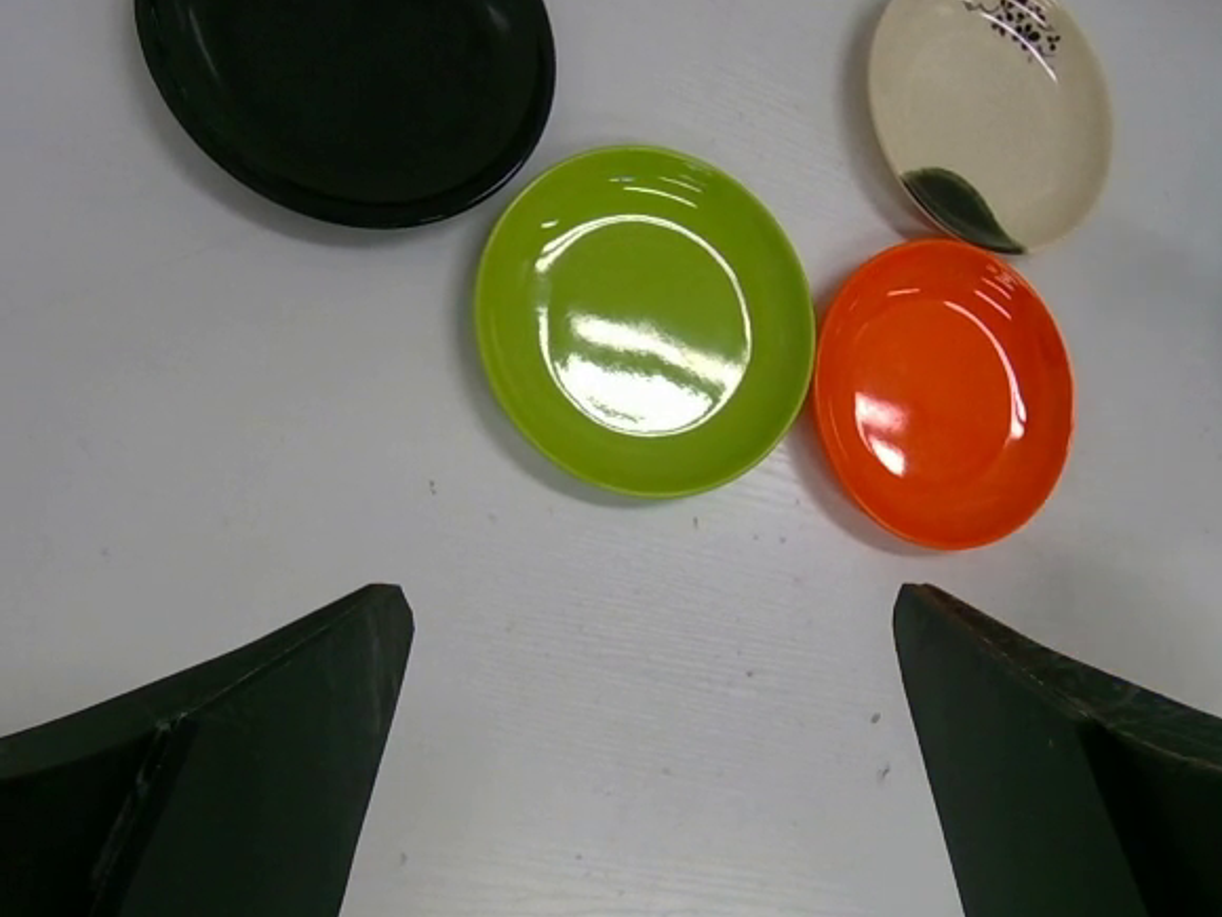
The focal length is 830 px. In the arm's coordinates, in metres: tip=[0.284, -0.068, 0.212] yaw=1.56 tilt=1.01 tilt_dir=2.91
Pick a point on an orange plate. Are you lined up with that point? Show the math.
Orange plate: pixel (942, 378)
Where the gripper would land, going straight down: (506, 588)
Gap right in the image ≈ 0.213 m
Gap up in the image ≈ 0.102 m
Image right, in the arm's axes = (cos(yaw), sin(yaw)) = (cos(1.56), sin(1.56)) = (0.011, 1.000)
Image up, in the arm's axes = (-sin(yaw), cos(yaw)) = (-1.000, 0.011)
Move = gap right × image right + gap up × image up = 0.213 × (0.011, 1.000) + 0.102 × (-1.000, 0.011) = (-0.100, 0.214) m
Goal = tip + move = (0.284, -0.068) + (-0.100, 0.214) = (0.184, 0.146) m
Length of the move = √((-0.100)² + 0.214²) = 0.236 m
Lined up (within 0.02 m)? 0.236 ≥ 0.02, so no
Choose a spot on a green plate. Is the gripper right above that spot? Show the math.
Green plate: pixel (647, 315)
Where the gripper would land, going straight down: (506, 588)
Gap right in the image ≈ 0.059 m
Gap up in the image ≈ 0.118 m
Image right, in the arm's axes = (cos(yaw), sin(yaw)) = (cos(1.56), sin(1.56)) = (0.011, 1.000)
Image up, in the arm's axes = (-sin(yaw), cos(yaw)) = (-1.000, 0.011)
Move = gap right × image right + gap up × image up = 0.059 × (0.011, 1.000) + 0.118 × (-1.000, 0.011) = (-0.117, 0.060) m
Goal = tip + move = (0.284, -0.068) + (-0.117, 0.060) = (0.167, -0.008) m
Length of the move = √((-0.117)² + 0.060²) = 0.131 m
Lined up (within 0.02 m)? 0.131 ≥ 0.02, so no
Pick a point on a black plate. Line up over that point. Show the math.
Black plate: pixel (376, 110)
Where the gripper would land, going straight down: (506, 588)
Gap right in the image ≈ -0.055 m
Gap up in the image ≈ 0.186 m
Image right, in the arm's axes = (cos(yaw), sin(yaw)) = (cos(1.56), sin(1.56)) = (0.011, 1.000)
Image up, in the arm's axes = (-sin(yaw), cos(yaw)) = (-1.000, 0.011)
Move = gap right × image right + gap up × image up = -0.055 × (0.011, 1.000) + 0.186 × (-1.000, 0.011) = (-0.187, -0.053) m
Goal = tip + move = (0.284, -0.068) + (-0.187, -0.053) = (0.097, -0.121) m
Length of the move = √((-0.187)² + (-0.053)²) = 0.194 m
Lined up already (within 0.02 m)? 0.194 ≥ 0.02, so no
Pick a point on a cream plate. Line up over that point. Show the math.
Cream plate: pixel (991, 98)
Where the gripper would land, going straight down: (506, 588)
Gap right in the image ≈ 0.246 m
Gap up in the image ≈ 0.255 m
Image right, in the arm's axes = (cos(yaw), sin(yaw)) = (cos(1.56), sin(1.56)) = (0.011, 1.000)
Image up, in the arm's axes = (-sin(yaw), cos(yaw)) = (-1.000, 0.011)
Move = gap right × image right + gap up × image up = 0.246 × (0.011, 1.000) + 0.255 × (-1.000, 0.011) = (-0.252, 0.249) m
Goal = tip + move = (0.284, -0.068) + (-0.252, 0.249) = (0.032, 0.181) m
Length of the move = √((-0.252)² + 0.249²) = 0.354 m
Lined up already (within 0.02 m)? 0.354 ≥ 0.02, so no
